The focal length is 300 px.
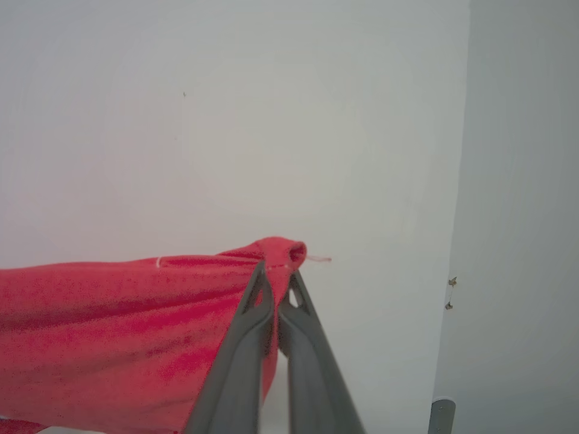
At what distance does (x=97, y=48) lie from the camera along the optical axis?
35.1 cm

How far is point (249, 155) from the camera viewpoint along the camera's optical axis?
1.279ft

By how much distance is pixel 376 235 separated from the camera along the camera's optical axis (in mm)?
395

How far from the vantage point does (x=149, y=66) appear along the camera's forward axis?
360mm

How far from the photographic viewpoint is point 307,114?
0.387 metres

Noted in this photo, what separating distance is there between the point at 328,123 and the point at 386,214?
138mm

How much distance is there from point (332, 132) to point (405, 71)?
0.116 m

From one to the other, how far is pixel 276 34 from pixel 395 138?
0.640 feet

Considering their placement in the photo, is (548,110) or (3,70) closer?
(3,70)

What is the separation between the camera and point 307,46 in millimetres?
379

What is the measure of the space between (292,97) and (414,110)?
0.156 metres

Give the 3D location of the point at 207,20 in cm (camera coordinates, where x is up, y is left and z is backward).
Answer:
(23.8, 9.9, -36.9)

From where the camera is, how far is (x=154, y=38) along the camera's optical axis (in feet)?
1.184

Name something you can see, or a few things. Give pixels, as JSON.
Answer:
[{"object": "grey post", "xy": [439, 416]}]

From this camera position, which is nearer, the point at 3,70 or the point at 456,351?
the point at 3,70

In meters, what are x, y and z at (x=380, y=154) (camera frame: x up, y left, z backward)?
(0.080, -0.116, -0.394)

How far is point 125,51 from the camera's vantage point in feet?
1.171
